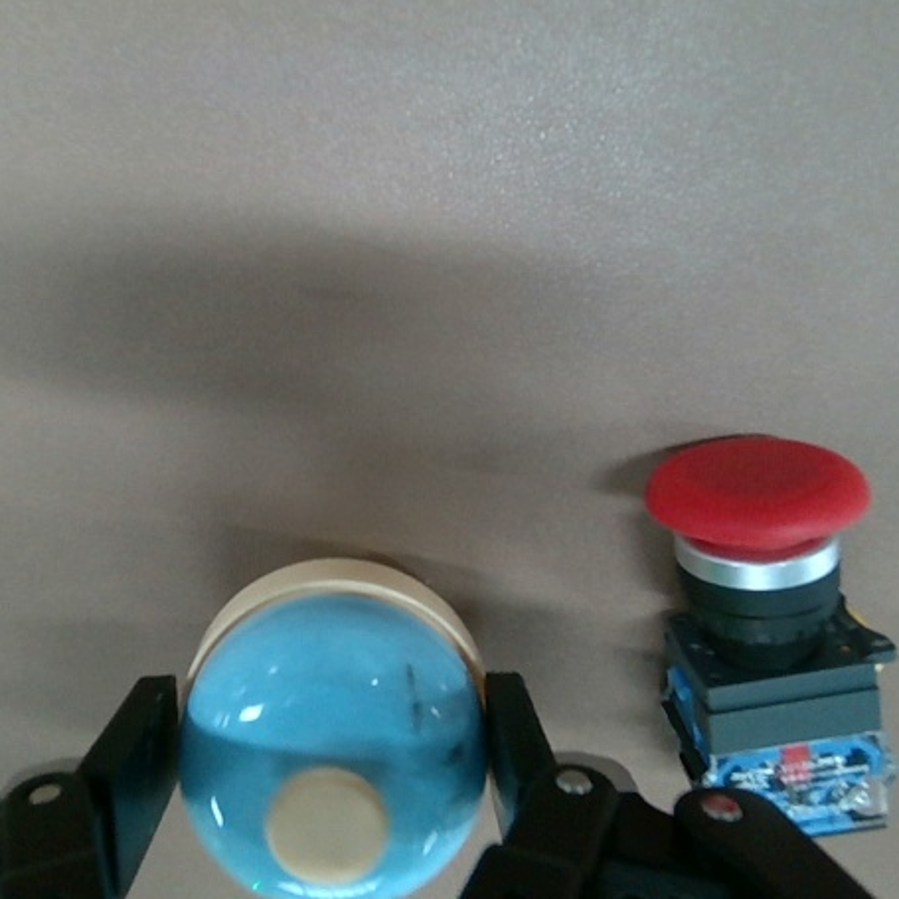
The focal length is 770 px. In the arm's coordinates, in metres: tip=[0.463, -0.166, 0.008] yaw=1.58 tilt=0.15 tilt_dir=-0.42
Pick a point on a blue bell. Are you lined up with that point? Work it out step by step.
Blue bell: at (330, 743)
Spot straight below the gripper: (329, 706)
Offset right in the image: about 0.004 m
Offset up in the image: about 0.015 m, after correcting for the viewing angle (in raw pixels, the point is below the landing spot)
Image right, in the arm's axes = (cos(yaw), sin(yaw)) = (cos(1.58), sin(1.58)) = (-0.009, 1.000)
Image up, in the arm's axes = (-sin(yaw), cos(yaw)) = (-1.000, -0.009)
Move = offset right * image right + offset up * image up = 0.004 * (-0.009, 1.000) + 0.015 * (-1.000, -0.009) = (-0.015, 0.004) m
Target = tip + move = (0.463, -0.166) + (-0.015, 0.004) = (0.448, -0.162) m
Length of the move = sqrt((-0.015)^2 + 0.004^2) = 0.016 m
Lined up (within 0.02 m)? 0.016 < 0.02, so yes
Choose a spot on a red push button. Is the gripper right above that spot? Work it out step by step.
Red push button: at (759, 601)
Spot straight below the gripper: (329, 706)
Offset right in the image: about 0.080 m
Offset up in the image: about 0.034 m
Image right, in the arm's axes = (cos(yaw), sin(yaw)) = (cos(1.58), sin(1.58)) = (-0.009, 1.000)
Image up, in the arm's axes = (-sin(yaw), cos(yaw)) = (-1.000, -0.009)
Move = offset right * image right + offset up * image up = 0.080 * (-0.009, 1.000) + 0.034 * (-1.000, -0.009) = (-0.035, 0.080) m
Target = tip + move = (0.463, -0.166) + (-0.035, 0.080) = (0.428, -0.086) m
Length of the move = sqrt((-0.035)^2 + 0.080^2) = 0.087 m
Lined up (within 0.02 m)? 0.087 >= 0.02, so no
